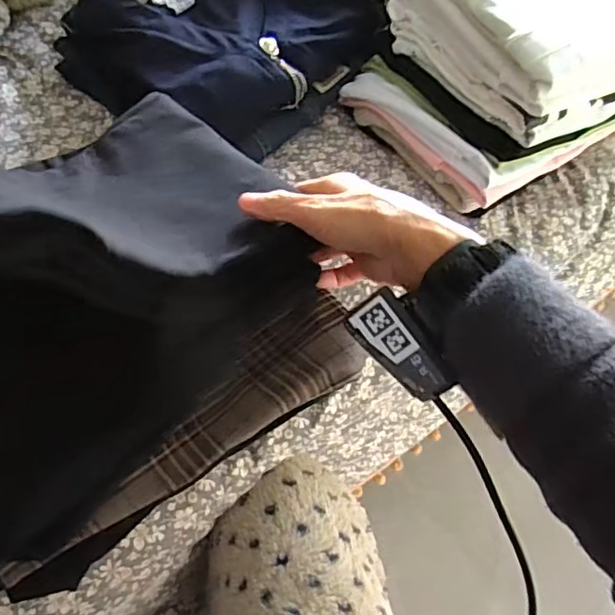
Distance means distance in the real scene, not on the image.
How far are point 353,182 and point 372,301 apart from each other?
0.318ft

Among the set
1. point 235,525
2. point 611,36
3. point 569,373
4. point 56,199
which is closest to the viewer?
point 569,373

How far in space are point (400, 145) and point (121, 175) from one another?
311 millimetres

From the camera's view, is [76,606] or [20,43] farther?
[20,43]

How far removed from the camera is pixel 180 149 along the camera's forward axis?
18.13 inches

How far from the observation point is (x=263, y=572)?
0.445 metres

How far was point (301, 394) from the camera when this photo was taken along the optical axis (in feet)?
1.314

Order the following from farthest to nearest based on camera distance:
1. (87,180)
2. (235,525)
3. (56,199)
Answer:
(235,525) > (87,180) > (56,199)

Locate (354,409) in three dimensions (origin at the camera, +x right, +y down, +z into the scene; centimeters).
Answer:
(4.1, 9.1, 52.5)

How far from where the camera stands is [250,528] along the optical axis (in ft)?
1.508

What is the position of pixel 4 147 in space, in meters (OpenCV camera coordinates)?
(-0.299, -0.157, 0.558)

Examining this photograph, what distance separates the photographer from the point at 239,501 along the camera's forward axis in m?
0.479

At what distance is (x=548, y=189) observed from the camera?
0.673 m

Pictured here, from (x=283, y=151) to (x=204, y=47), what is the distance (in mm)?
125

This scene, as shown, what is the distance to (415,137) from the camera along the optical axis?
597 millimetres

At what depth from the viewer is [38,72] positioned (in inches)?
24.53

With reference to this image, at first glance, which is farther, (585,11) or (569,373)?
(585,11)

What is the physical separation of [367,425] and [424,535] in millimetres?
329

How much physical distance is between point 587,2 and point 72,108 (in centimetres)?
53.7

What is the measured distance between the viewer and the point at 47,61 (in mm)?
632

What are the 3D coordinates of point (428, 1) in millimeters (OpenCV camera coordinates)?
(114, -291, 570)

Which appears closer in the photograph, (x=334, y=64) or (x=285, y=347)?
(x=285, y=347)

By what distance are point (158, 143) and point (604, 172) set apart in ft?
1.685
